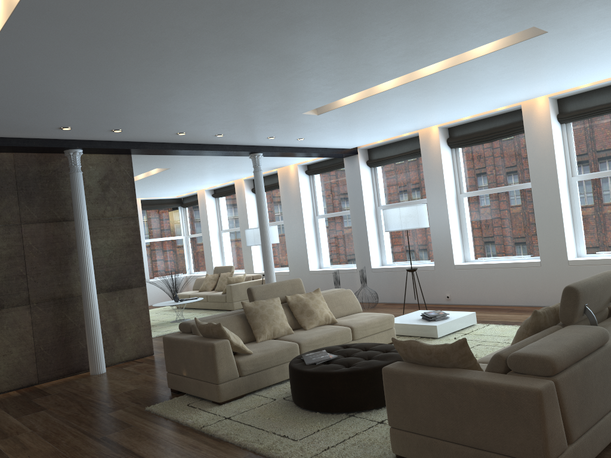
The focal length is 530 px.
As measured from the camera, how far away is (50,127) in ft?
19.6

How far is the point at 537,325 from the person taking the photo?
133 inches

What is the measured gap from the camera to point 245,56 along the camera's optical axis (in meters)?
4.42

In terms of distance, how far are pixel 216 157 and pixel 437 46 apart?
17.6 feet

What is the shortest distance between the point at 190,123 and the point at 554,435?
17.4ft

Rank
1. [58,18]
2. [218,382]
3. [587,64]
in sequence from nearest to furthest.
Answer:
1. [58,18]
2. [218,382]
3. [587,64]

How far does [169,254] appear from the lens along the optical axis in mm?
15632

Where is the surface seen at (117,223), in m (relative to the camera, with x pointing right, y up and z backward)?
(-2.63, 0.08, -7.40)

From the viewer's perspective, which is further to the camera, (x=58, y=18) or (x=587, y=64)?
(x=587, y=64)

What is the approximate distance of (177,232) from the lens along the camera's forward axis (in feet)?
52.2

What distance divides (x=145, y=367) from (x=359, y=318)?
2840 mm

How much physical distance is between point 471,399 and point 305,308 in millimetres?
3398

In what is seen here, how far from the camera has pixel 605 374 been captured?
10.2 ft

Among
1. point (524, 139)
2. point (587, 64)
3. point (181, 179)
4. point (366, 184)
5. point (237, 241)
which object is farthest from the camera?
point (237, 241)

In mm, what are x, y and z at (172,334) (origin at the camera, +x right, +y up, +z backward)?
(-1381, -1102, -5504)

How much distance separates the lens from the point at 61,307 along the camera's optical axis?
681cm

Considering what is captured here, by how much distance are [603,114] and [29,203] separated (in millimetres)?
7678

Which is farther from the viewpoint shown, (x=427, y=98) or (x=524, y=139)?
(x=524, y=139)

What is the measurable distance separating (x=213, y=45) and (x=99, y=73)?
3.46ft

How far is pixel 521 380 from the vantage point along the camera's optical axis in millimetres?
2725

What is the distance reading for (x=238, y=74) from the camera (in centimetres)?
485

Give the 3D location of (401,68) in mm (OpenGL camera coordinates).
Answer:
(958, 1598, -5258)

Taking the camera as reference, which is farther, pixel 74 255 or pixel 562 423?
pixel 74 255
